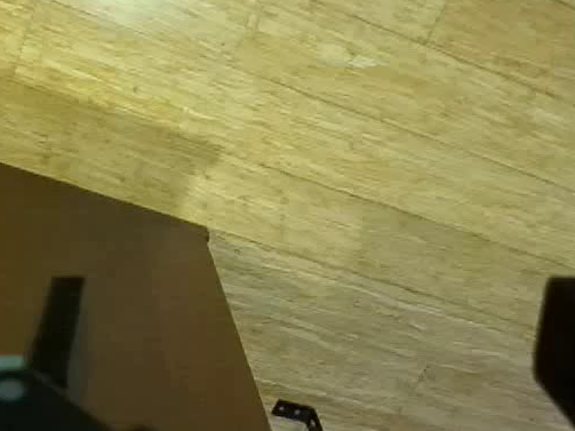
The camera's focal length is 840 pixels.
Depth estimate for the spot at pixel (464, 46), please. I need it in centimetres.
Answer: 144.2
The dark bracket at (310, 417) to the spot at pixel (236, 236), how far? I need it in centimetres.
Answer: 47.2
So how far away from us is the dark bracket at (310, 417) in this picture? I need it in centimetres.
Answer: 174.8
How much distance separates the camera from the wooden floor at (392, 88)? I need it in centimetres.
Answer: 144.5
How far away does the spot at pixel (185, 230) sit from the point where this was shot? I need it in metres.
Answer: 1.426
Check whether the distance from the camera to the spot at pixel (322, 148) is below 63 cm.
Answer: Nope.
